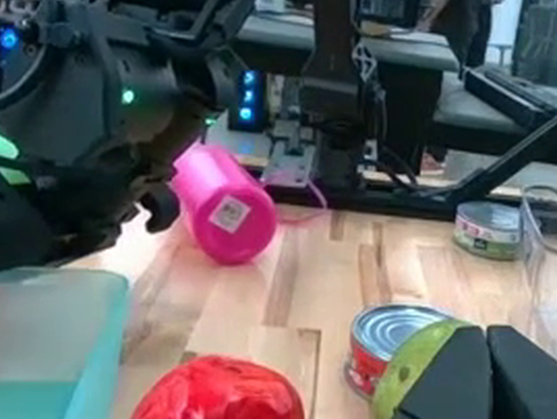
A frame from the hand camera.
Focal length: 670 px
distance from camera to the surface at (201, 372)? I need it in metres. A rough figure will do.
The camera is 0.30 m from the surface at (201, 372).
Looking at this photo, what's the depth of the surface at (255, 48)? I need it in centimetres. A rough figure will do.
Close to 110 cm.
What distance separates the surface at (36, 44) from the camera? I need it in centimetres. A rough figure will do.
About 36 cm.
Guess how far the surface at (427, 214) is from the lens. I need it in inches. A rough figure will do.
The camera is 30 in from the surface at (427, 214).
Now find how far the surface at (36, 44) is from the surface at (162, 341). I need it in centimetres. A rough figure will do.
~20 cm
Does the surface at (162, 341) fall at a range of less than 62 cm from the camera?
yes
